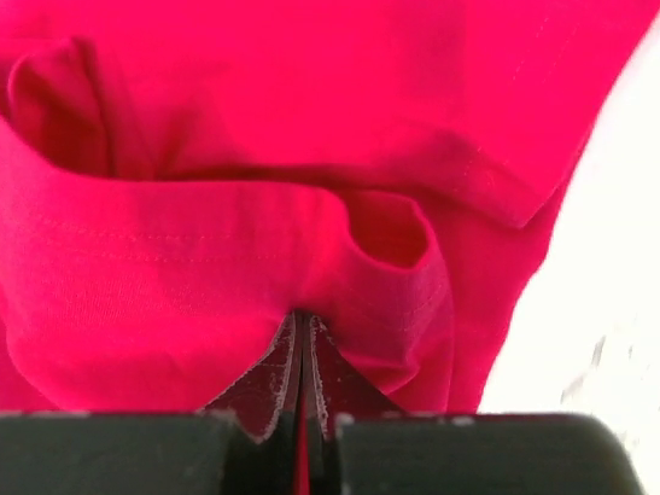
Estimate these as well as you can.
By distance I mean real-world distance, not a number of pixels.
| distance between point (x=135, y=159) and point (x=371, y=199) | 2.8 inches. |
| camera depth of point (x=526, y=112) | 4.9 inches. |
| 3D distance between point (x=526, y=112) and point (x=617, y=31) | 1.1 inches. |
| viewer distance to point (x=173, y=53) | 5.2 inches. |
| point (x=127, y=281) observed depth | 5.2 inches. |
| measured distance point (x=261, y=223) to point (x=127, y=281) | 1.7 inches. |
